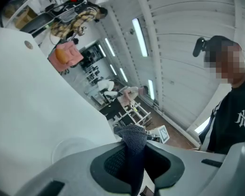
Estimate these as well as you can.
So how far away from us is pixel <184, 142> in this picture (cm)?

I'd say 249.2 cm.

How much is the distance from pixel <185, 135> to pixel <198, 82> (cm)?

294.2 cm or so.

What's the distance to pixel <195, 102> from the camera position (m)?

The camera is 1.698 m from pixel <195, 102>.

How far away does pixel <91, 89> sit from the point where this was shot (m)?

That's 3.392 m.

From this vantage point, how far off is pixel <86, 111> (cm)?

Close to 42.4 cm.

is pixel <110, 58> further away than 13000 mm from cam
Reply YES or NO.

NO.

